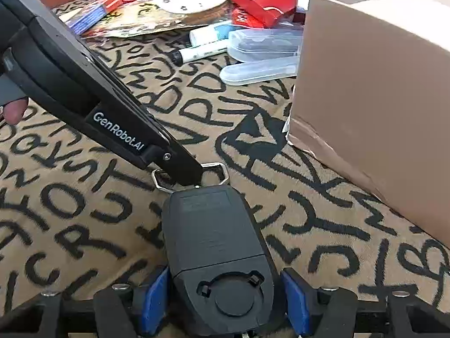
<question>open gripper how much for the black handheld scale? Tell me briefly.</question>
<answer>For the black handheld scale, the width is 0.041 metres.</answer>
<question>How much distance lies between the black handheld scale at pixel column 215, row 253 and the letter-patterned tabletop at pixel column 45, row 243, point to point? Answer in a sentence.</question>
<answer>In the real scene, the black handheld scale and the letter-patterned tabletop are separated by 0.116 metres, point to point.</answer>
